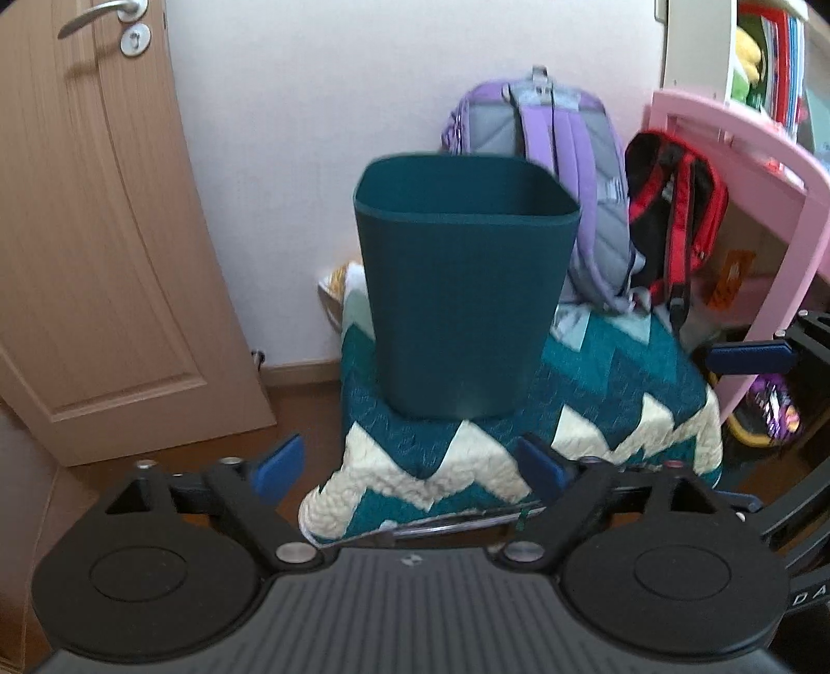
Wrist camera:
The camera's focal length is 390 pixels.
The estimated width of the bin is 19.3 centimetres.
